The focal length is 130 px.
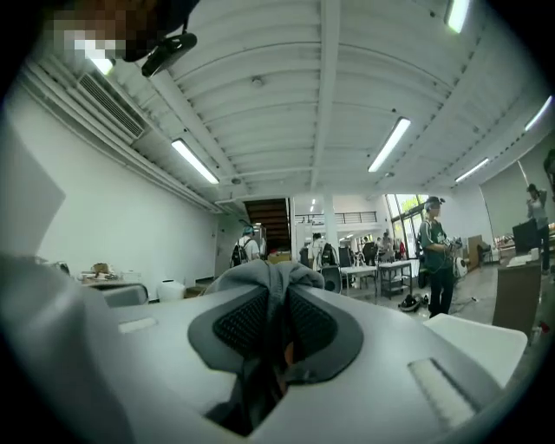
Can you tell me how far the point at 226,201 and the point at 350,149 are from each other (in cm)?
319.1

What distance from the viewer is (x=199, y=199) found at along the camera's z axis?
3100 mm

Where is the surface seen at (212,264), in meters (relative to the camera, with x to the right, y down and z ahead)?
(-2.248, 1.514, 4.015)

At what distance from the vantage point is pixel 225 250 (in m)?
4.424

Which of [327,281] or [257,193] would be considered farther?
[257,193]

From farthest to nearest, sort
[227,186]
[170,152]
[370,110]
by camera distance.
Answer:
[227,186]
[170,152]
[370,110]

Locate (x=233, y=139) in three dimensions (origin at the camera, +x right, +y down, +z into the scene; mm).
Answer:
(-735, -1294, 1843)

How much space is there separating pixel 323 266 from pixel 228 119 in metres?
2.544

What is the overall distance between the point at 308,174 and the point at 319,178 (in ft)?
1.089

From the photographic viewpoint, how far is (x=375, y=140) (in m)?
1.729

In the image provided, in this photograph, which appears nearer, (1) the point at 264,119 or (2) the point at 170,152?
(1) the point at 264,119

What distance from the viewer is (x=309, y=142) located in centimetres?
196.4

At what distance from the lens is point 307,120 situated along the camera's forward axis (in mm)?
1551

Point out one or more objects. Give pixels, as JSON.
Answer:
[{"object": "cloth", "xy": [261, 277]}]

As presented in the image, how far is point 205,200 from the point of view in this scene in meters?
3.312

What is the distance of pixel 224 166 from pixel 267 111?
4.322 feet

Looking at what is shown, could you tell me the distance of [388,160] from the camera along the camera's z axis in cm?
216.8

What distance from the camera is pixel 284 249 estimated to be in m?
3.928
